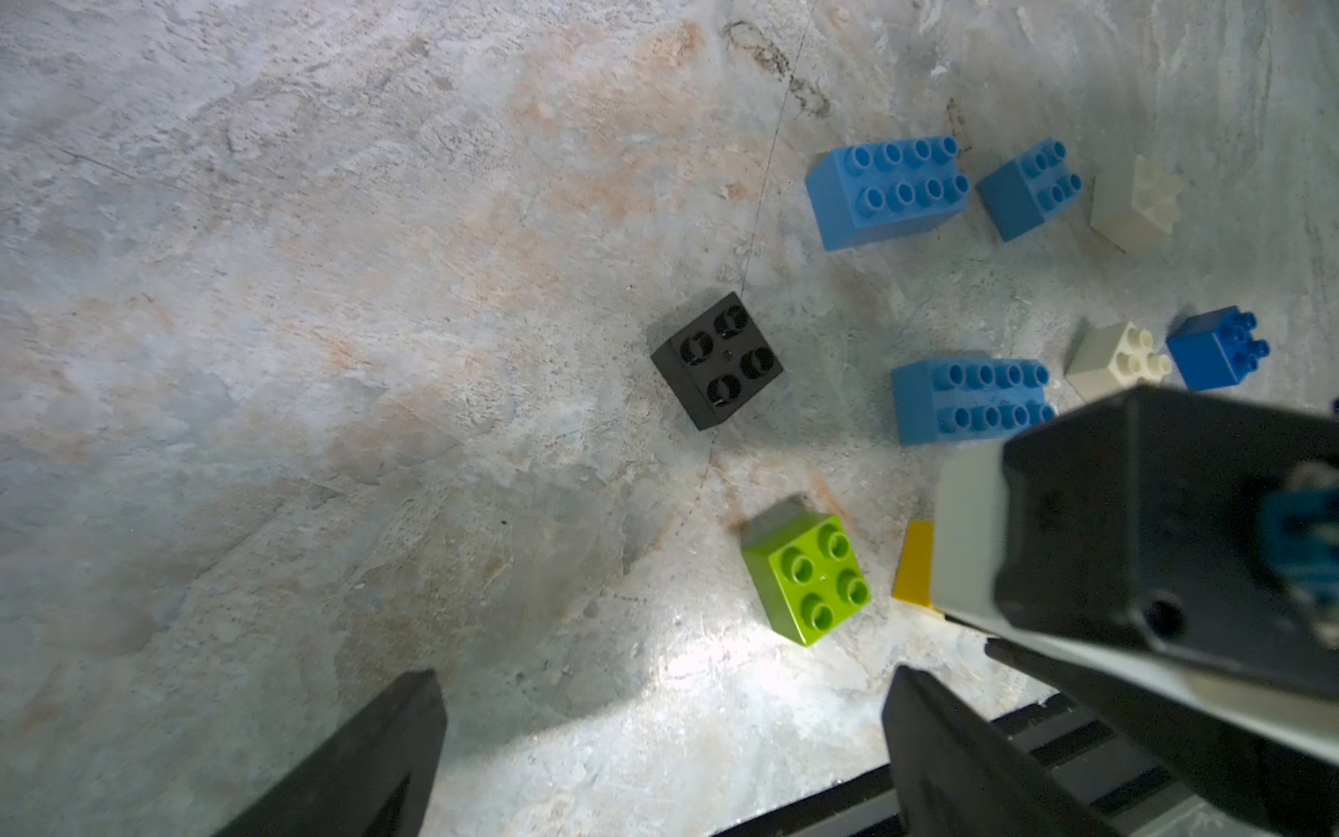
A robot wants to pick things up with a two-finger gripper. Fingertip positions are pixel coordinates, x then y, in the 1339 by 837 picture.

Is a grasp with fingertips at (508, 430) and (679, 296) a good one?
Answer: No

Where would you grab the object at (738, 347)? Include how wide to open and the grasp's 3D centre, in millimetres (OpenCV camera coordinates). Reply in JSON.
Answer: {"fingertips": [[696, 469], [720, 268]], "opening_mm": 72, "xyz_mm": [17, -21, 171]}

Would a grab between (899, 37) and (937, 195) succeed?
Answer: No

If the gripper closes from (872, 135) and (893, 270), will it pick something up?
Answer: Yes

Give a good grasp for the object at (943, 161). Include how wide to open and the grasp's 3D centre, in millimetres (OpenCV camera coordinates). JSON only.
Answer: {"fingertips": [[863, 139], [900, 262]], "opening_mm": 54, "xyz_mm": [97, -93, 206]}

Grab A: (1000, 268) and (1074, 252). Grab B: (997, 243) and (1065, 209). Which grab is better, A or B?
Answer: B

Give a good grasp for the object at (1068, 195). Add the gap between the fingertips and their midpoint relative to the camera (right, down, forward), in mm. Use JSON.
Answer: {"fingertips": [[996, 124], [1058, 256]], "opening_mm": 70, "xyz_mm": [185, -112, 237]}

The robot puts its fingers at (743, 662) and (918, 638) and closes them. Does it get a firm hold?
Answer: No

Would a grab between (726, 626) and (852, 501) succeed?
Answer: Yes

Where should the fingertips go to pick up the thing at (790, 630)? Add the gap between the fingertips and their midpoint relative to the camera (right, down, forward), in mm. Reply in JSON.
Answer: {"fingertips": [[739, 610], [852, 536]], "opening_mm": 54, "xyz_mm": [50, 50, 172]}

